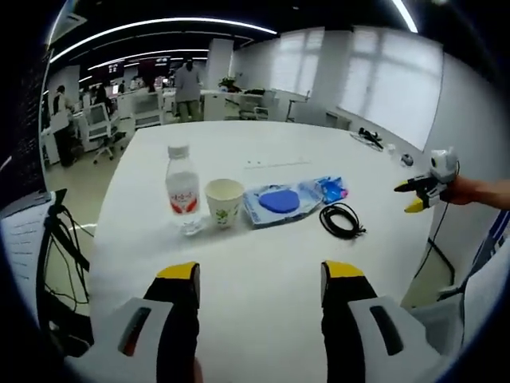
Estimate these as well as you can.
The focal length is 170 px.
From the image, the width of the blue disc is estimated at 10.5 cm.
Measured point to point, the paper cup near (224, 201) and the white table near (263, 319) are 20.4 cm apart.
